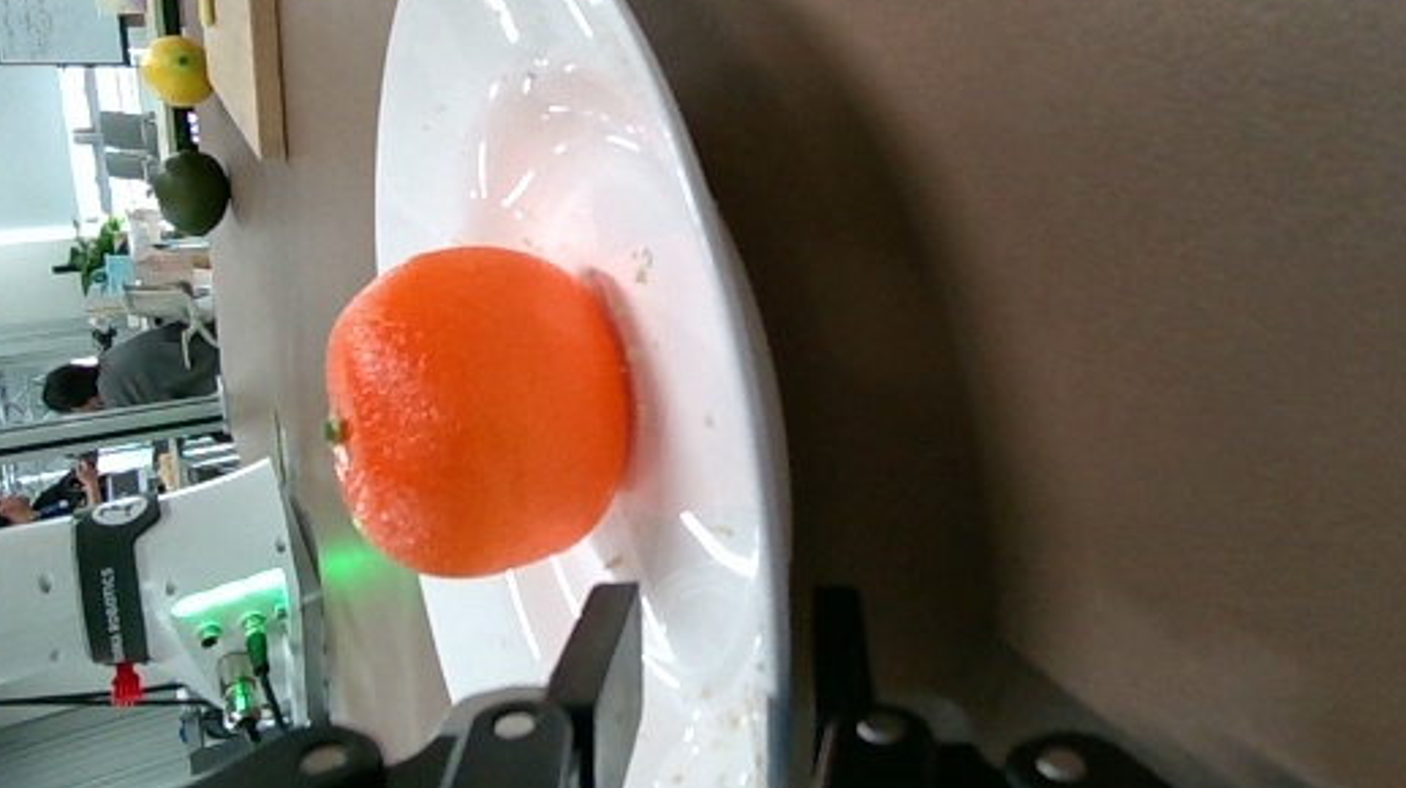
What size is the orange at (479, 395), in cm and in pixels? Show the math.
Physical size ≈ 7.0 cm
Endpoints: (472, 247), (489, 573)
Apparent size = √((489 - 472)² + (573 - 247)²) = 326 px
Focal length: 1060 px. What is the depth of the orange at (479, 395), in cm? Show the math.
Distance from the camera = focal length × physical size / apparent size = 1060 × 7.0 / 326 = 22.8 cm
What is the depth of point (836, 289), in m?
0.174
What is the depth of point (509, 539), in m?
0.220
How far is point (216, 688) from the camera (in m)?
0.781
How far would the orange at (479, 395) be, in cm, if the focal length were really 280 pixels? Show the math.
Distance from the camera = focal length × physical size / apparent size = 280 × 7.0 / 326 = 6.0 cm
